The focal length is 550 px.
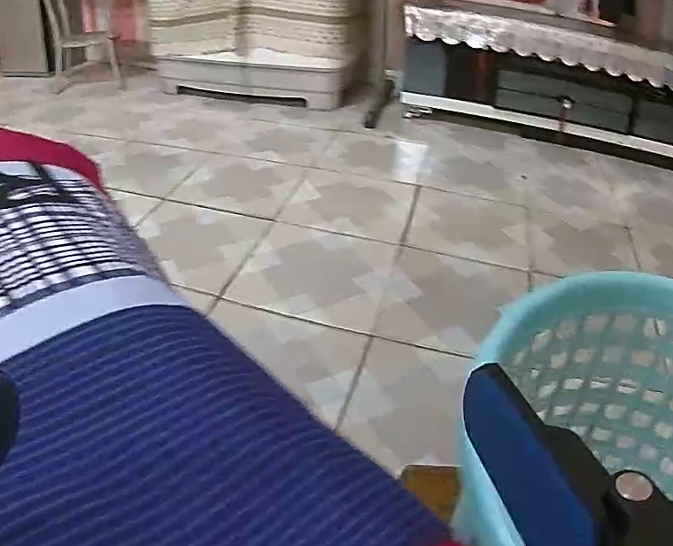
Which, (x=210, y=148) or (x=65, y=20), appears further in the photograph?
(x=65, y=20)

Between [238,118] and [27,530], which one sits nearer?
[27,530]

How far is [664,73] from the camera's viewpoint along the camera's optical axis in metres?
1.52

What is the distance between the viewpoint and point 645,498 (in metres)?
0.07

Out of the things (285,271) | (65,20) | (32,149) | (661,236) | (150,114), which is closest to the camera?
(32,149)

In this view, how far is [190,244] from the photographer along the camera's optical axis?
1.19 meters

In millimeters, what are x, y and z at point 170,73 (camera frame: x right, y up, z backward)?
(-624, 764, -1933)

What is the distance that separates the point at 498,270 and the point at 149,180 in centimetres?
93.0

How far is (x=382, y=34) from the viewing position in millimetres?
1957

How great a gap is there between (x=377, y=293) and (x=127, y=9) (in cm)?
186.4

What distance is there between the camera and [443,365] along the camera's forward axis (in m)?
0.94

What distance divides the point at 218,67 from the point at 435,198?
0.98m

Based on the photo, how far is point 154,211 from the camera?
4.228 ft

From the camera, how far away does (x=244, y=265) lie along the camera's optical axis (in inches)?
44.83

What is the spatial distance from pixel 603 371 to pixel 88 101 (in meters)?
2.10

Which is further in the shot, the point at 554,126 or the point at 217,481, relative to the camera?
the point at 554,126

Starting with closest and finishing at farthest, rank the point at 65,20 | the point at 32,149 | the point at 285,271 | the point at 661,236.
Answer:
the point at 32,149 < the point at 285,271 < the point at 661,236 < the point at 65,20

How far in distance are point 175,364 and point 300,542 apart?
0.10 m

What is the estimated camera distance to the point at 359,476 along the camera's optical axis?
200 mm

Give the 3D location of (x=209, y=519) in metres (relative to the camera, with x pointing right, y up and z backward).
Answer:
(-0.040, -0.086, -0.172)

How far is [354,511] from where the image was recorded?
0.604 ft

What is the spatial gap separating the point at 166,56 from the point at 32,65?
0.93 m

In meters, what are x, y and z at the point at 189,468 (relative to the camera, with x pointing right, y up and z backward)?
(-0.051, -0.073, -0.187)
